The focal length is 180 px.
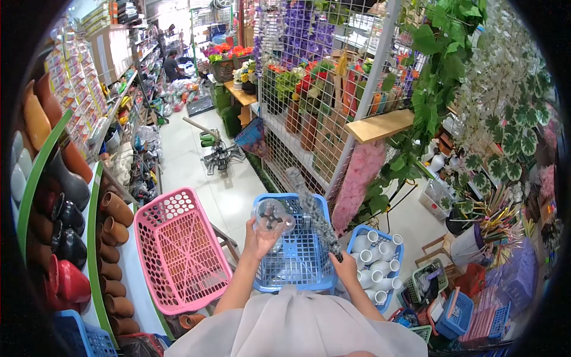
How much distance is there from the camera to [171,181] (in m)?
1.758

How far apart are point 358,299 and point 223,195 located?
5.140 ft

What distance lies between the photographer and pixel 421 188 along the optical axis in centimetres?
179.4

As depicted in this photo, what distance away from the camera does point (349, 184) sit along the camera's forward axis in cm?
73.8

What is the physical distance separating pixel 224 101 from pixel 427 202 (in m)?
2.938

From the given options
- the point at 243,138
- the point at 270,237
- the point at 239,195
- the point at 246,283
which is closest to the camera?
the point at 246,283

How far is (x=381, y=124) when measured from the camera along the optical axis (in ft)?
1.793

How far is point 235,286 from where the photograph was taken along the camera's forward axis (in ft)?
1.254

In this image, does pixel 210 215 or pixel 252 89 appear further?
pixel 252 89

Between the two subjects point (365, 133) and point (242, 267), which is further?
point (365, 133)

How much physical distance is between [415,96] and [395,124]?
13.9 centimetres

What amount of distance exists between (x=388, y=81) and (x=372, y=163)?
1.074ft

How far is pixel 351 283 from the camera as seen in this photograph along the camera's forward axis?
0.451m

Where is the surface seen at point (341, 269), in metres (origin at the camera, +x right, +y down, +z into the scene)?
(0.155, 0.278, 0.484)

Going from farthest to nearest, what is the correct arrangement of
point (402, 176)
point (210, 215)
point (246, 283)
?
point (210, 215)
point (402, 176)
point (246, 283)

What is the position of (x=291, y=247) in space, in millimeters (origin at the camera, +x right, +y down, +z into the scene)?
(7, 314, 774)

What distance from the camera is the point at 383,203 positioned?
0.931 meters

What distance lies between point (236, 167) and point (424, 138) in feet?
5.689

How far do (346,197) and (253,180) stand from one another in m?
1.255

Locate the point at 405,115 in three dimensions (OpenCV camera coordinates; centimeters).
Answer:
(46.7, -24.9, 59.9)

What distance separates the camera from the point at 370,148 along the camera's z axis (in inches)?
24.89

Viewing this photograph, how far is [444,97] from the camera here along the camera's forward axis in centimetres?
48.1

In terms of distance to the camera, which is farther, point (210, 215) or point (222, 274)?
point (210, 215)
